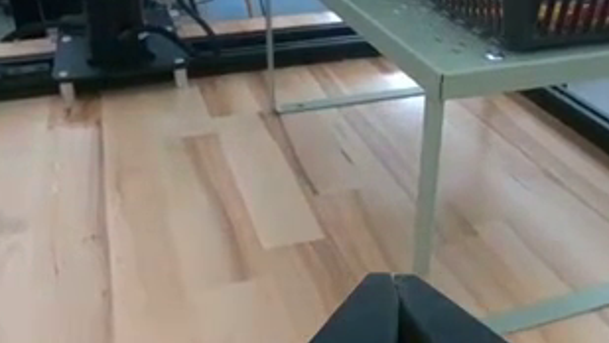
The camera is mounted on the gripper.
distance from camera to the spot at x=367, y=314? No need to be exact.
9 centimeters
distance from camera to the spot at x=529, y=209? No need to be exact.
44 centimeters
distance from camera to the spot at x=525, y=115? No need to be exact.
57 centimeters
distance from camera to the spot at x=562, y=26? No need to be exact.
26 centimeters
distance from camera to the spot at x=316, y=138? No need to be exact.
54 centimeters
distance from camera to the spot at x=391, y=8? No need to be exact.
33 centimeters
